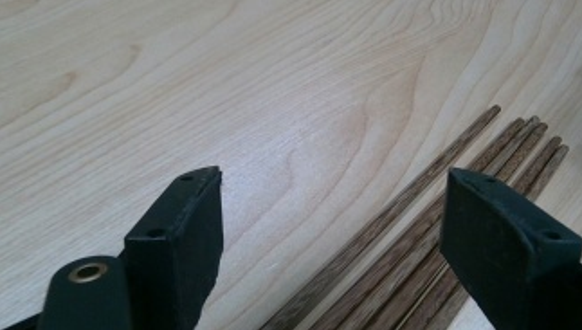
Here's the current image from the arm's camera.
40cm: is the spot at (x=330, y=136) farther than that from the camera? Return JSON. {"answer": false}
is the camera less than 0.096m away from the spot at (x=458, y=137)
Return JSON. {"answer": false}
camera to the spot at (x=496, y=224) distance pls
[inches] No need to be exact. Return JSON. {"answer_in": 3}
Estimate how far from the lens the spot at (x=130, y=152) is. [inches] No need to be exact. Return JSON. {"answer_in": 6}
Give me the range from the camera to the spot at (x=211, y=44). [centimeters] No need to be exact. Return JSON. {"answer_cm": 21}
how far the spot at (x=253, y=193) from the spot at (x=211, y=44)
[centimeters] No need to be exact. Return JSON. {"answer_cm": 9}
